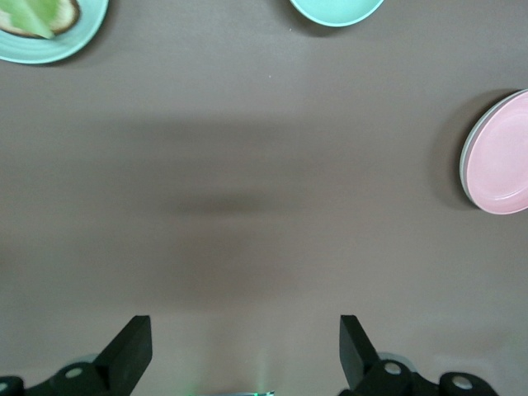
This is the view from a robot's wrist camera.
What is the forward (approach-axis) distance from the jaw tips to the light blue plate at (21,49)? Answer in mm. About 219 mm.
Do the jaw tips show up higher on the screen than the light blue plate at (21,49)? No.
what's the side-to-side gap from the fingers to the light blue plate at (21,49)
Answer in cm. That's 27.1 cm to the left.
